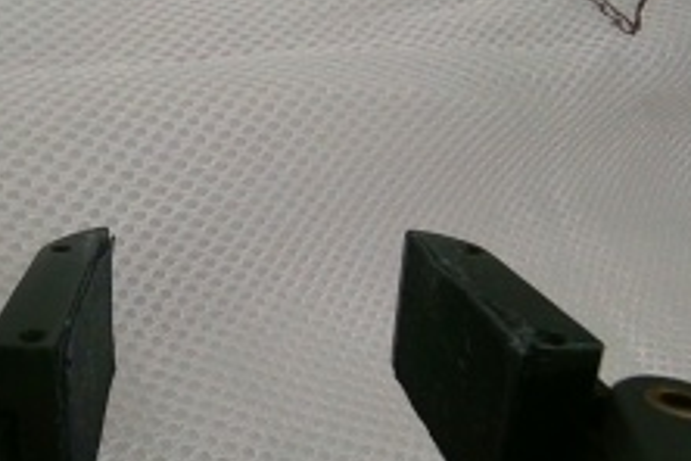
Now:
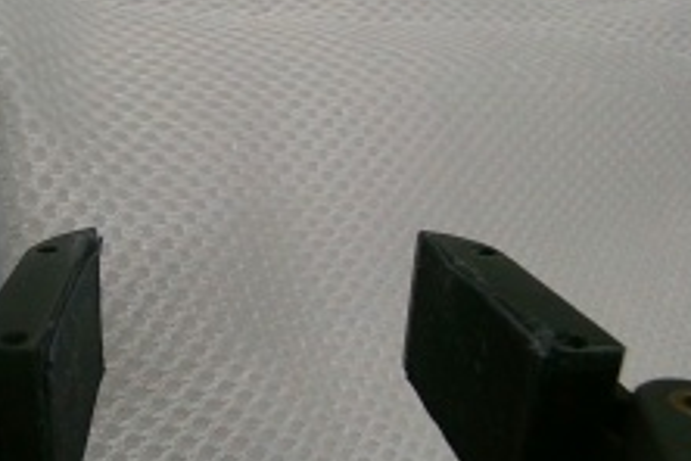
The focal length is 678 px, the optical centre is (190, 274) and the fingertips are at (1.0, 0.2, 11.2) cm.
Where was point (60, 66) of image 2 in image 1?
out of view
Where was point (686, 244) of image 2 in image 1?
[521, 232]
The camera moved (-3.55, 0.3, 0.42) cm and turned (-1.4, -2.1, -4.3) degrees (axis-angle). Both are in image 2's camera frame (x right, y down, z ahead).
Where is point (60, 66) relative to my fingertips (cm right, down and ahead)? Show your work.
Match in image 1: out of view, so can't triangulate
Depth ~ 16.5 cm
Right of the camera = (x - centre x) * depth / focal length = (60 - 190) * 16.5 / 678 = -3.2 cm
Down from the camera = (y - centre y) * depth / focal length = (66 - 274) * 16.5 / 678 = -5.1 cm
Offset = (right, down, depth) - fingertips = (-3.2, -5.1, 16.5) - (1.0, 0.2, 11.2) = (-4.2, -5.3, 5.3) cm
Would the fingertips close on that exact spot? no
